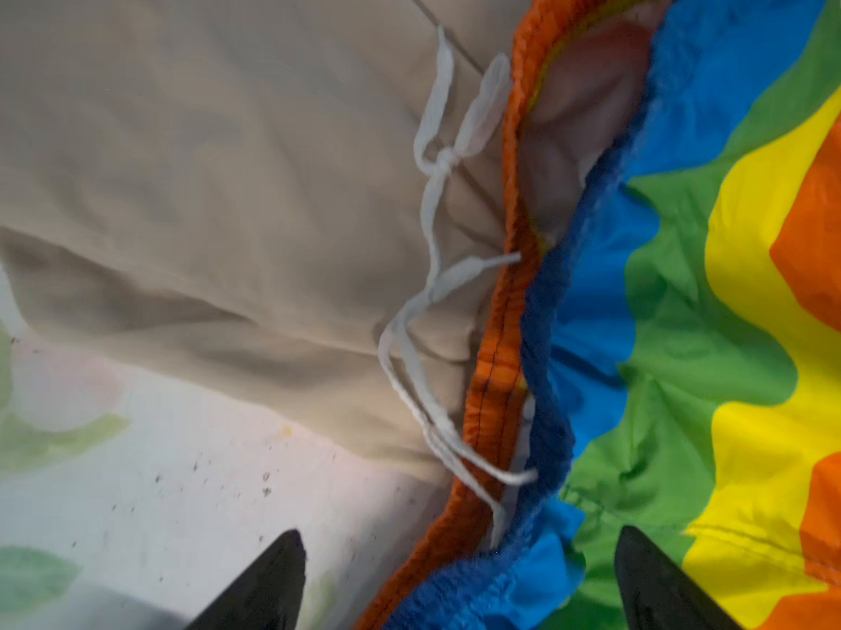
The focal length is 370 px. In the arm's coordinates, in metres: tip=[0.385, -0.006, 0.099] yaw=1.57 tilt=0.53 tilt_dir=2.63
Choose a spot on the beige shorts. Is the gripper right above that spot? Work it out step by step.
Beige shorts: pixel (172, 171)
Going straight down, the gripper lands at: (405, 442)
Gap right in the picture ≈ -0.091 m
Gap up in the picture ≈ 0.109 m
Picture right, in the arm's axes = (cos(yaw), sin(yaw)) = (cos(1.57), sin(1.57)) = (0.001, 1.000)
Picture up, in the arm's axes = (-sin(yaw), cos(yaw)) = (-1.000, 0.001)
Move = gap right × picture right + gap up × picture up = -0.091 × (0.001, 1.000) + 0.109 × (-1.000, 0.001) = (-0.109, -0.091) m
New position = tip + move = (0.385, -0.006) + (-0.109, -0.091) = (0.276, -0.097) m
Distance to move = √((-0.109)² + (-0.091)²) = 0.142 m
Lined up (within 0.02 m)? 0.142 ≥ 0.02, so no
